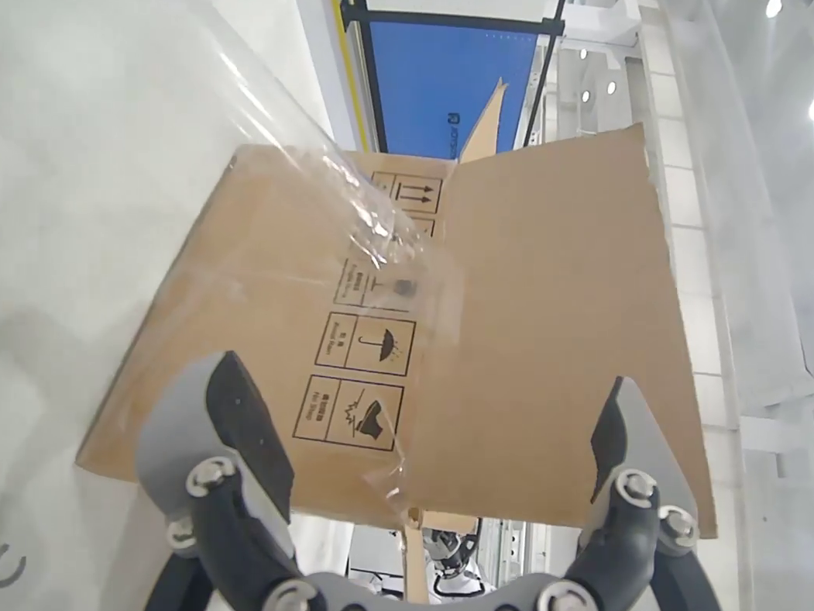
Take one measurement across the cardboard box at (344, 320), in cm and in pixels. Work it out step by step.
Physical size ~ 28.5 cm
Edges: (148, 314), (683, 331)
Apparent size = sqrt((683 - 148)**2 + (331 - 314)**2) = 535 px
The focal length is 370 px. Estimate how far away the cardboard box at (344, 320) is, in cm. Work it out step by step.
Depth = focal length * physical size / apparent size = 370 * 28.5 / 535 = 19.7 cm
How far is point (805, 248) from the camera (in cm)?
371.6
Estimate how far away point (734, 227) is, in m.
4.657
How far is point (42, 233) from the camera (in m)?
0.146
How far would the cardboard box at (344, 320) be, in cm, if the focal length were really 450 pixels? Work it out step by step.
Depth = focal length * physical size / apparent size = 450 * 28.5 / 535 = 24.0 cm
